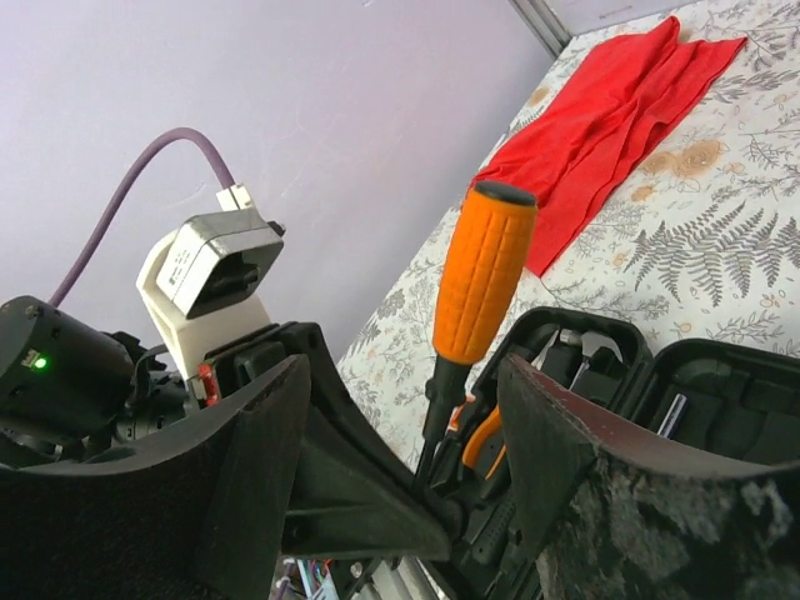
**Question:** remaining TCP advance to the fat orange-handled screwdriver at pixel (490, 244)? Measure in centimeters. Leave out the unit.
**Answer:** 3.4

**Question:** hmm, the fat orange-handled screwdriver... left of my hand or right?
**Answer:** right

